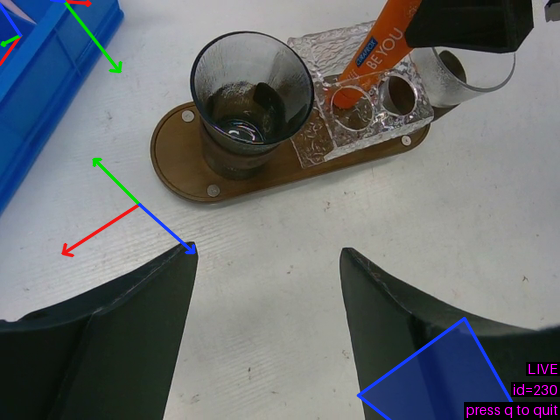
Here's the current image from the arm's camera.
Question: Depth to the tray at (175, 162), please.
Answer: 314 mm

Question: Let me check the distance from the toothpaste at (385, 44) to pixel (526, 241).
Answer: 320 mm

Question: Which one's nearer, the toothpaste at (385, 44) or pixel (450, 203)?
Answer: the toothpaste at (385, 44)

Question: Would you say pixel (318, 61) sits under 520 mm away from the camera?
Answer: yes

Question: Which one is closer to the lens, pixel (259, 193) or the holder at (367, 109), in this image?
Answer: the holder at (367, 109)

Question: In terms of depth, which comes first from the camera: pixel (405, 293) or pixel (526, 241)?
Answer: pixel (405, 293)

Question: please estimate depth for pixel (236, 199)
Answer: 348 mm

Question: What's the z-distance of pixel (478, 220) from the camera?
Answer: 411 mm

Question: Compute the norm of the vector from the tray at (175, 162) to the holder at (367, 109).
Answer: 174 mm

